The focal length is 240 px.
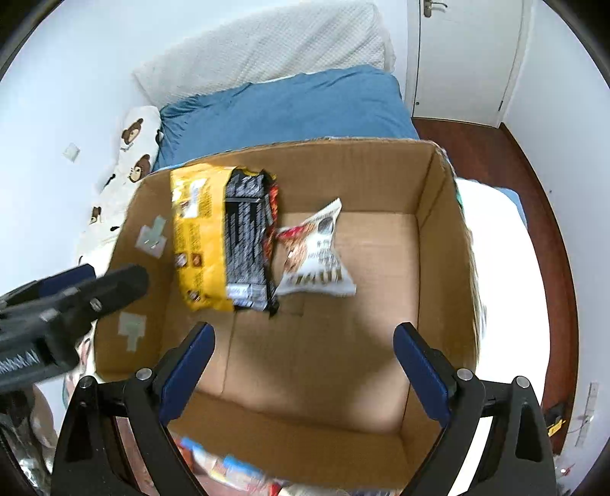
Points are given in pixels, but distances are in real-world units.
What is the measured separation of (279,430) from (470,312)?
0.185 meters

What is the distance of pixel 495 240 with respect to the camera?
8.28 inches

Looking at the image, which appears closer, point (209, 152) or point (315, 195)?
point (315, 195)

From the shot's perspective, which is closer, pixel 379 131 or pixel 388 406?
pixel 388 406

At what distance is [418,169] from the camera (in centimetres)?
17.8

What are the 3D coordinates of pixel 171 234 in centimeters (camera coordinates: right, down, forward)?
(-18.4, -3.3, 28.8)

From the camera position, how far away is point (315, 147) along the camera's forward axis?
0.588ft

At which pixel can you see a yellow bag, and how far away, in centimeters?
[198,233], 21.3 centimeters

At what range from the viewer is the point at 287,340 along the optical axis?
0.744ft

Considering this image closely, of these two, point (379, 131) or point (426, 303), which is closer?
point (426, 303)

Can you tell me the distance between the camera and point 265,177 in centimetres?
20.7

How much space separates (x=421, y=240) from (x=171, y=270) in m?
0.317

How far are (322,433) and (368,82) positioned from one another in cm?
106.9

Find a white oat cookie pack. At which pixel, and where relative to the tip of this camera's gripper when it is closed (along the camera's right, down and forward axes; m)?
[313, 252], offset (0.007, -0.043, 0.102)

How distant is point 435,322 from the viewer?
0.163m

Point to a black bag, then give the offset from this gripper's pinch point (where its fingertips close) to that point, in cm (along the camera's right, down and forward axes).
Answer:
(248, 237), offset (-5.2, -5.6, 7.9)

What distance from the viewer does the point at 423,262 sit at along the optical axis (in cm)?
21.0

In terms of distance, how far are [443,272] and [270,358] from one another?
18.1 centimetres

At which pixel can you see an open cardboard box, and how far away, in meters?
(439, 237), 0.170 meters

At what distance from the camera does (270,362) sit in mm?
223

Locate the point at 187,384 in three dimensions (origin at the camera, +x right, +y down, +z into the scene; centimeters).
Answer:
(-4.6, 4.9, 7.4)
